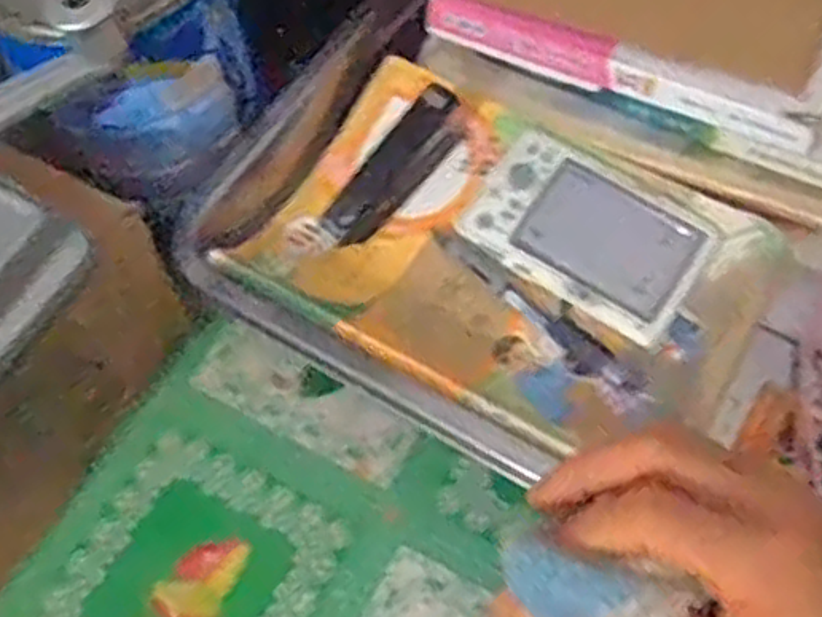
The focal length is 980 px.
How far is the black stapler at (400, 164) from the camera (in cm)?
55.6
